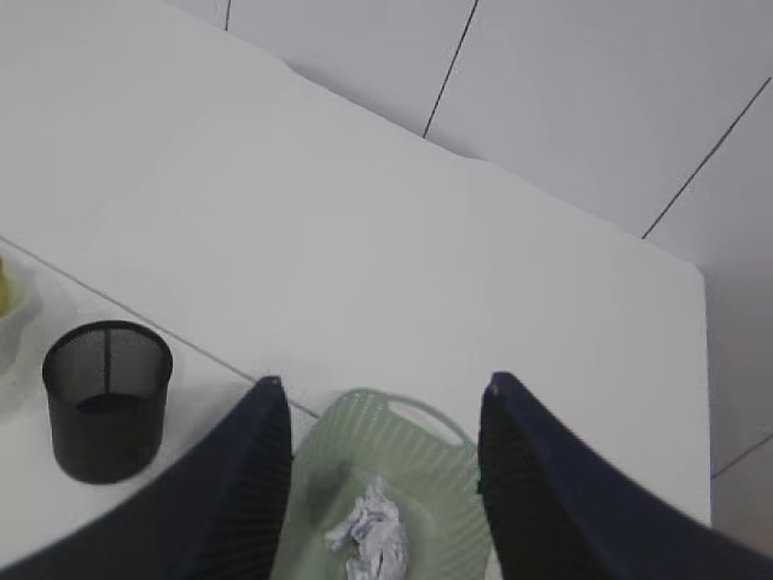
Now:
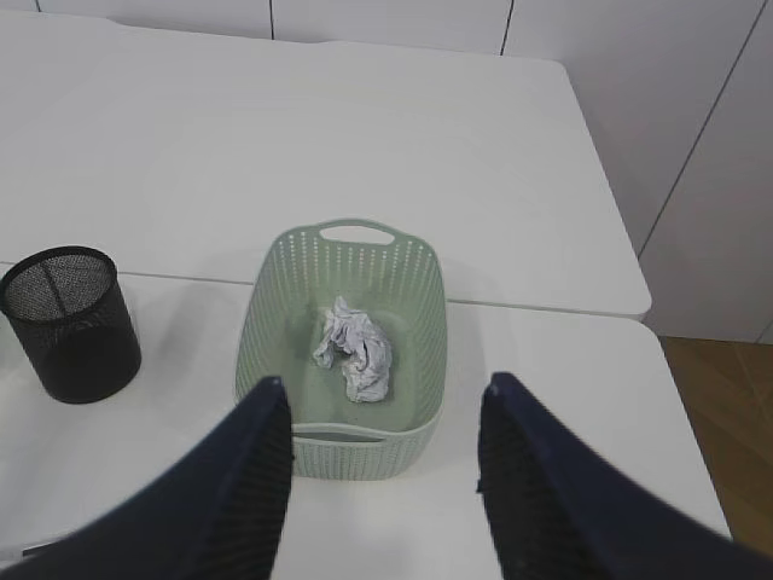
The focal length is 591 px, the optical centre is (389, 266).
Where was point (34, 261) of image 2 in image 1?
[100, 327]
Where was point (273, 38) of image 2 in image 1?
[424, 136]
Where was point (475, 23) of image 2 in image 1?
[628, 198]
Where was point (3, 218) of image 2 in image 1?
[102, 232]
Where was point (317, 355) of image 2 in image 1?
[328, 538]
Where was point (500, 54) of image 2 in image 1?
[642, 238]
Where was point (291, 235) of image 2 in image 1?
[358, 393]
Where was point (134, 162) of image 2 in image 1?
[245, 219]
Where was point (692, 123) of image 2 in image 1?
out of view
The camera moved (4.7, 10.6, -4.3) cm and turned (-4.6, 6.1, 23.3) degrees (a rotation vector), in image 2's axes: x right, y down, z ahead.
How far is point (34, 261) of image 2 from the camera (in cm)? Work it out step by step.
Match in image 1: (100, 327)
Lens distortion: small
Corrected for the turn = (100, 327) rotated by (4.6, -6.1, -23.3) degrees = (65, 410)
Parallax in y = 410 - 261 = 149 px
Pixels from centre = 410 - 266 = 144 px
Depth = (focal length × move down - pixels from centre × move ahead) / parallax = (591 × 10.6 - 144 × (-4.3)) / 149 = (6264.6 - (-619.2)) / 149 = 6883.8 / 149 = 46.2 cm
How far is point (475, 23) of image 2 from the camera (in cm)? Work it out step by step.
Match in image 1: (628, 198)
Lens distortion: small
Corrected for the turn = (628, 198) rotated by (4.6, -6.1, -23.3) degrees = (508, 78)
Parallax in y = 78 - 23 = 55 px
Pixels from centre = 78 - 266 = -188 px
Depth = (focal length × move down - pixels from centre × move ahead) / parallax = (591 × 10.6 - (-188) × (-4.3)) / 55 = (6264.6 - 808.4) / 55 = 5456.2 / 55 = 99.2 cm
